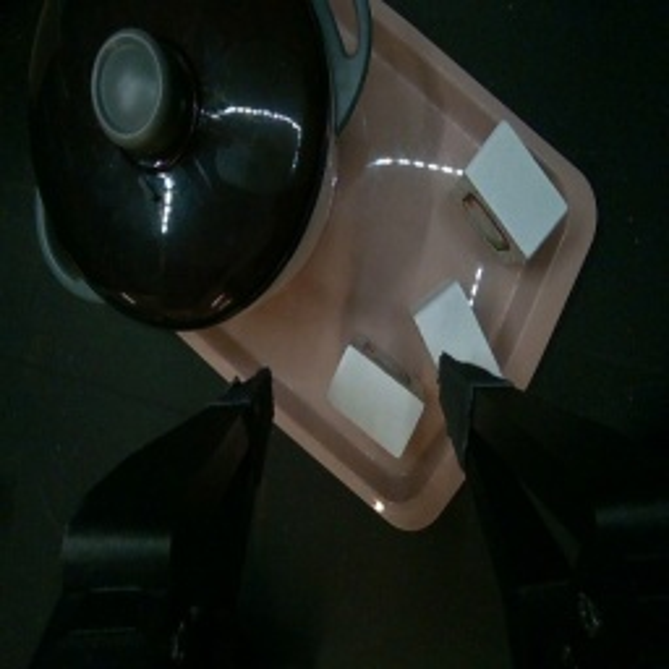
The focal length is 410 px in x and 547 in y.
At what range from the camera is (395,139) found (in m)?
0.217

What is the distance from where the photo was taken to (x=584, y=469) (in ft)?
0.251

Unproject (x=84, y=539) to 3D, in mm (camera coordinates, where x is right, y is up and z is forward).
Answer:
(-43, -27, 71)

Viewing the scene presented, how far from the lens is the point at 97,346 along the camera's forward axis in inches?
9.27

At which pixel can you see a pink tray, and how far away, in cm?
(521, 314), 21.3 cm

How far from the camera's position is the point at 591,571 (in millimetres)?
72

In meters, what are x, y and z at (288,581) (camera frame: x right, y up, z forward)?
(-0.027, -0.108, 0.240)

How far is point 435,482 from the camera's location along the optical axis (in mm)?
216

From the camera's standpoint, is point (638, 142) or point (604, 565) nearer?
point (604, 565)

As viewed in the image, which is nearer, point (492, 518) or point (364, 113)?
point (492, 518)

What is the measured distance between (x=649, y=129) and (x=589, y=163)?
0.030 meters

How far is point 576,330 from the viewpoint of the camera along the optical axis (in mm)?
216

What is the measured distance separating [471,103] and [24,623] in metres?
0.351

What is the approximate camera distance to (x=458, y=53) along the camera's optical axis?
216 mm

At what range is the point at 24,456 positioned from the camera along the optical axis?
24.9 centimetres

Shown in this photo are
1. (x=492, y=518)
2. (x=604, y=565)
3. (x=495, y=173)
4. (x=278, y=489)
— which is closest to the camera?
(x=604, y=565)

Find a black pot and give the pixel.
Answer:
[184,158]

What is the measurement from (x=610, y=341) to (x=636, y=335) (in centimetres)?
1.3

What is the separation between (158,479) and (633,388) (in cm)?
23.3
